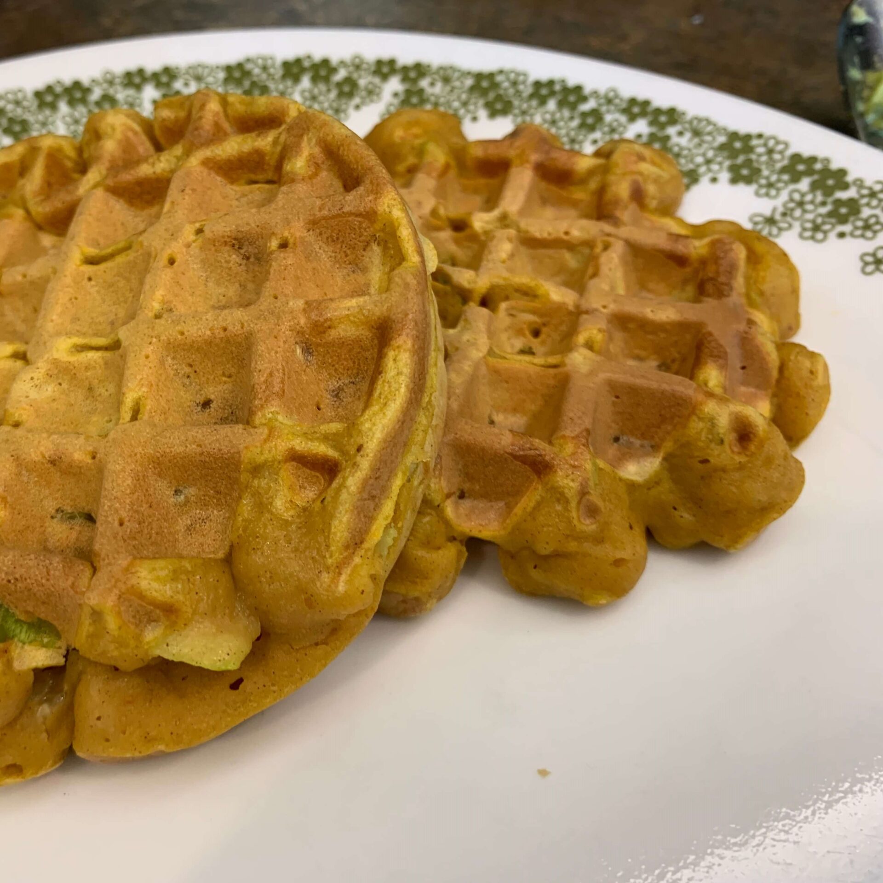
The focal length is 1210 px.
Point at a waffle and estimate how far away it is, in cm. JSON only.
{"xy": [593, 365], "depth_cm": 24.2}
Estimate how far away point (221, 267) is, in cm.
24.3
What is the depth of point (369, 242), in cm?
23.5
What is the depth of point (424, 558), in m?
0.228
